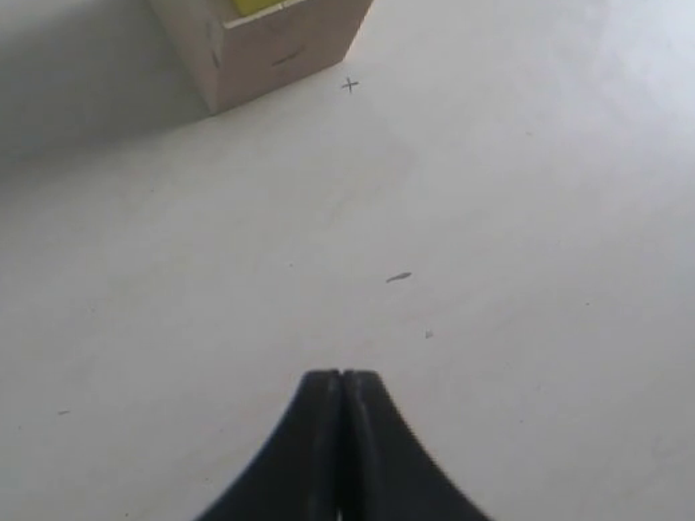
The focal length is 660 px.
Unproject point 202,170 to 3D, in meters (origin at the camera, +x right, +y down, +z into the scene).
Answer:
(-0.071, -0.044, 0.321)

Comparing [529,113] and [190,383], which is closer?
[190,383]

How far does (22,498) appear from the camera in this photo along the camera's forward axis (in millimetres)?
273

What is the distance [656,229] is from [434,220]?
0.133 metres

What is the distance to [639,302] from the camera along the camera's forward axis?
365 mm

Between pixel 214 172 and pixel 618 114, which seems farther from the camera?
pixel 618 114

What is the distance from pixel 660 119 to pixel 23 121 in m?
0.349

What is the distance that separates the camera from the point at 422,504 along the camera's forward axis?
76mm

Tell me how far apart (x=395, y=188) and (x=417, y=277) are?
49 millimetres

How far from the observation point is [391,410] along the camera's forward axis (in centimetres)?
10.2

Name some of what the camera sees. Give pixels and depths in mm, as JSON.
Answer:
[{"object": "large cube", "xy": [276, 40], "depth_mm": 285}]

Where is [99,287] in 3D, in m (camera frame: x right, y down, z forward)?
(-0.112, 0.012, 0.298)

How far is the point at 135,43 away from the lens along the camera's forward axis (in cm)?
32.7

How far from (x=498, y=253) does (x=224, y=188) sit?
0.483ft

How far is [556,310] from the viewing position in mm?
352

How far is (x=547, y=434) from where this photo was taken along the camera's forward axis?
0.335 m

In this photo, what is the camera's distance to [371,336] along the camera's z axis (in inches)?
12.75

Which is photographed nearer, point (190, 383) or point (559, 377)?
point (190, 383)
